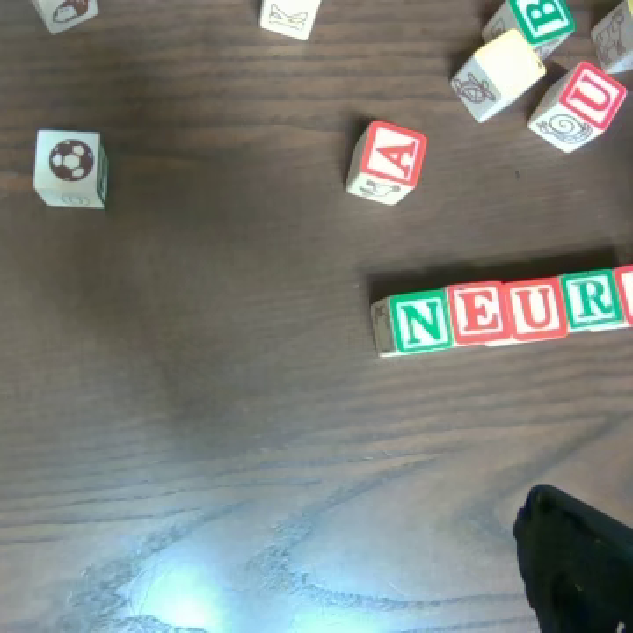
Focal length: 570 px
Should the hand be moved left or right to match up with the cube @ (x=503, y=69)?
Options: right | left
right
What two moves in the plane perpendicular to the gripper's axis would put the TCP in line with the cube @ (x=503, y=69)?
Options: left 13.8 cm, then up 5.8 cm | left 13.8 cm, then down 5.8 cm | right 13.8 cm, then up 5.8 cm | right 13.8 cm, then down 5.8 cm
right 13.8 cm, then up 5.8 cm
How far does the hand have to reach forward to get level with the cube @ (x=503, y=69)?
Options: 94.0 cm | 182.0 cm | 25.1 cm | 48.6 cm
25.1 cm
